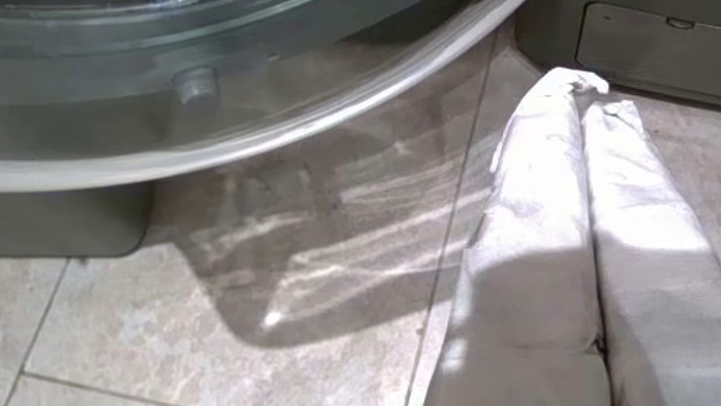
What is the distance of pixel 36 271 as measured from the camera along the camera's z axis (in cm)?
80.5

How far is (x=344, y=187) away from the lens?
795 millimetres

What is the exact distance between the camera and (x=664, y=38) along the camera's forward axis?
0.680 metres

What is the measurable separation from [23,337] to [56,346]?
0.108ft

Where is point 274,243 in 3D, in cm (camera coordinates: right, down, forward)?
(-7.7, 3.7, 78.4)

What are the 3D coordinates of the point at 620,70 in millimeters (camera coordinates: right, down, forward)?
(245, -125, 742)

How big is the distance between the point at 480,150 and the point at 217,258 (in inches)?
10.42

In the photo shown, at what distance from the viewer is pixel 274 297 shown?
2.508 feet

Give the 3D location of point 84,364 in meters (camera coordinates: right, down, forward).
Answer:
(-0.235, 0.139, 0.767)

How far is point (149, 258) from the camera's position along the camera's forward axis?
2.608ft

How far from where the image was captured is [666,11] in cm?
64.7

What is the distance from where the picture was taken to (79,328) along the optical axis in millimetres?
781

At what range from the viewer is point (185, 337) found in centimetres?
76.3

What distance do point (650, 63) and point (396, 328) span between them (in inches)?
13.22

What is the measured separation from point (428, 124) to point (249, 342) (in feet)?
0.864

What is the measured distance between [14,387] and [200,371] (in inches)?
6.26

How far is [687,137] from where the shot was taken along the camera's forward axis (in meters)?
0.766

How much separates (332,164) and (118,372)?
0.261 metres
